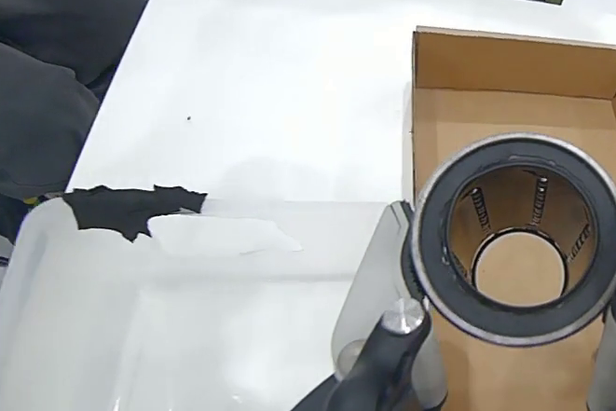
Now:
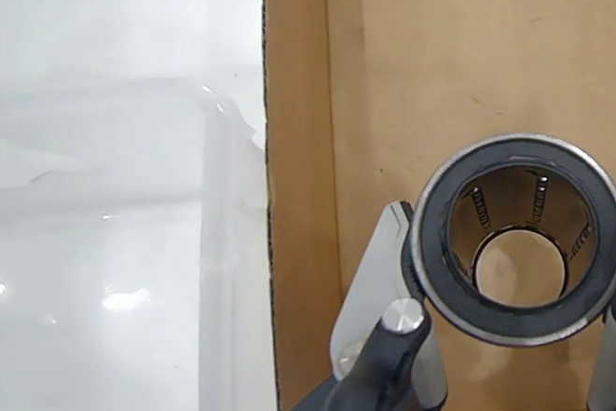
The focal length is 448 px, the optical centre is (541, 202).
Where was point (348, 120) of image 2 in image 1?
hidden
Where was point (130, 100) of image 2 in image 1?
[278, 213]
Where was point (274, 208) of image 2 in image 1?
hidden
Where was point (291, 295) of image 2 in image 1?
hidden
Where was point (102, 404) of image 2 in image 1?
out of view
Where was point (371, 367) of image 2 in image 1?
on the gripper
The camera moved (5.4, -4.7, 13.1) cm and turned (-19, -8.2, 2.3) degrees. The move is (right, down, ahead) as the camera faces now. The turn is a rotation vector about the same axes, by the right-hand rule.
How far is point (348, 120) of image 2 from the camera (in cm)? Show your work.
Match in image 1: hidden, so can't triangulate
Depth ≈ 21.9 cm
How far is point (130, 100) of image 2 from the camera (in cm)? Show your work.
Match in image 1: (278, 213)
Lens distortion: too large to triangulate
Depth ≈ 21.4 cm
